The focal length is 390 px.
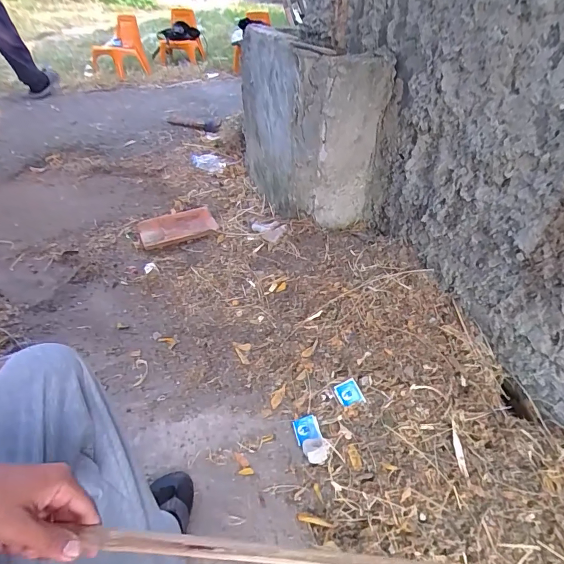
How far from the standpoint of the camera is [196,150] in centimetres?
209.9

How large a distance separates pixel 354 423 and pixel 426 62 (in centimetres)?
94.6

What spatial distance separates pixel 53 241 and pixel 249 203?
30.36 inches

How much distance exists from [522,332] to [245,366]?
0.701m

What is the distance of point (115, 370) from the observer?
1055 mm

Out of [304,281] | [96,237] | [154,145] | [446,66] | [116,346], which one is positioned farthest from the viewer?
[154,145]

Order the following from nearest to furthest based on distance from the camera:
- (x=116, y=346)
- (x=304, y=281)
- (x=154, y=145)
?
(x=116, y=346) → (x=304, y=281) → (x=154, y=145)

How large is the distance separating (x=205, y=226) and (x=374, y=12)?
90.0 centimetres

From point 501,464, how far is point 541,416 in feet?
0.654

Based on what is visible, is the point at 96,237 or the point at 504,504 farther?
the point at 96,237

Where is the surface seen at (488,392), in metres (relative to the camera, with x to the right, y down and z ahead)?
(0.503, 0.269, 0.959)

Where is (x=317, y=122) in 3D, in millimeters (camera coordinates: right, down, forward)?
(109, -496, 1222)

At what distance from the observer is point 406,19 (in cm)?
106.2

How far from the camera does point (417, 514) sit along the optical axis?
77.0 cm

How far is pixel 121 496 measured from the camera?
0.569m

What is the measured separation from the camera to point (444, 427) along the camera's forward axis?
0.890 metres

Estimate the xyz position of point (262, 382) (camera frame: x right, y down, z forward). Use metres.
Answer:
(-0.051, 0.263, 1.032)

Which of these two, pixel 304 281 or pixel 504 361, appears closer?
pixel 504 361

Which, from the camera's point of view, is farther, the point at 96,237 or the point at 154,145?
the point at 154,145

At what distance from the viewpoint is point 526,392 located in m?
0.983

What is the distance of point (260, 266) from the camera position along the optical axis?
52.28 inches

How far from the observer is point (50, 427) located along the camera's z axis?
0.474m

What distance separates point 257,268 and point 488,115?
2.534 ft
